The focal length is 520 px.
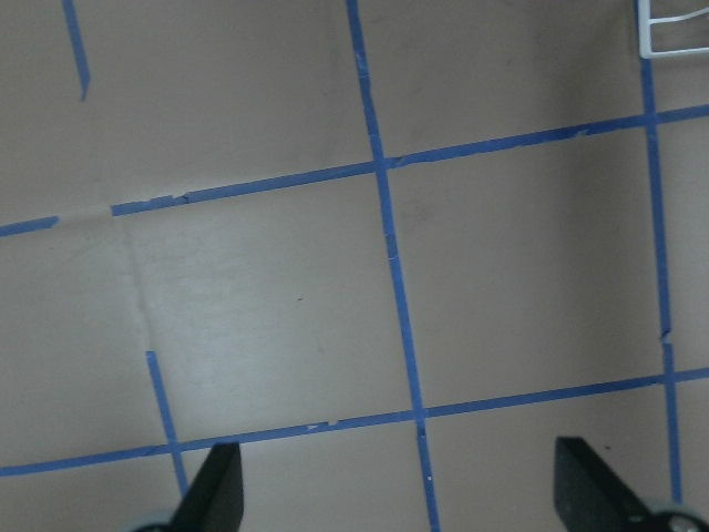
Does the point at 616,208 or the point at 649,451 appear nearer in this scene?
the point at 616,208

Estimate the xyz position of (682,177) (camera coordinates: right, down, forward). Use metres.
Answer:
(0.286, -0.078, 0.451)

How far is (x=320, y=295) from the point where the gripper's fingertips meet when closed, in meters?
0.327

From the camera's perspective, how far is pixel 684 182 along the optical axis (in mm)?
452

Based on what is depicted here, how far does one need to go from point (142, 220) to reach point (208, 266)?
74 mm

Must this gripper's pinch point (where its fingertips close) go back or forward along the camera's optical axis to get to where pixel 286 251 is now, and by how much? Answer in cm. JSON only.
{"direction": "forward", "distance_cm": 31.6}

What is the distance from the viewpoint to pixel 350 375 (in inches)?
19.48

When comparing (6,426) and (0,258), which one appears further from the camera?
(6,426)

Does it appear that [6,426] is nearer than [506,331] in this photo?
No

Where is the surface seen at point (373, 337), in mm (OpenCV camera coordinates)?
(16, 68, 487)

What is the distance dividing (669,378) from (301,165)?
396mm

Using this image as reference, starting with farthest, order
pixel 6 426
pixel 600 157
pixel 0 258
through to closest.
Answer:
pixel 6 426, pixel 0 258, pixel 600 157

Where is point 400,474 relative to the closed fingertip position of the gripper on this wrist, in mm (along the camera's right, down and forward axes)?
(32, 150, 351)

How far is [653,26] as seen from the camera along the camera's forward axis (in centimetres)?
42.8

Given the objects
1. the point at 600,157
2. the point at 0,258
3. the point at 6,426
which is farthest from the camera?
the point at 6,426

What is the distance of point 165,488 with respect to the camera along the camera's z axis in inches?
20.60

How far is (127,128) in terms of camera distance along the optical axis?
46.1 centimetres

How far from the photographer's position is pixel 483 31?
0.436 metres

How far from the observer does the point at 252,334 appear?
491 millimetres

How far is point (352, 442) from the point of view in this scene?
507 mm

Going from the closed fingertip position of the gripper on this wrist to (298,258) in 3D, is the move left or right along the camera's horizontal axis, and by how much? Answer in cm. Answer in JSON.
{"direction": "left", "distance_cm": 6.6}

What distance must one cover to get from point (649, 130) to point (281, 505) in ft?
1.623

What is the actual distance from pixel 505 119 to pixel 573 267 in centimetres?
14.7

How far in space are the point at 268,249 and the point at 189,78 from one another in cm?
16.5

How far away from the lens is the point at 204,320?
0.490m

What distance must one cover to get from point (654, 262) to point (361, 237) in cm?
26.5

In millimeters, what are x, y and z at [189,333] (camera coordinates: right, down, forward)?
(-160, 64, 493)
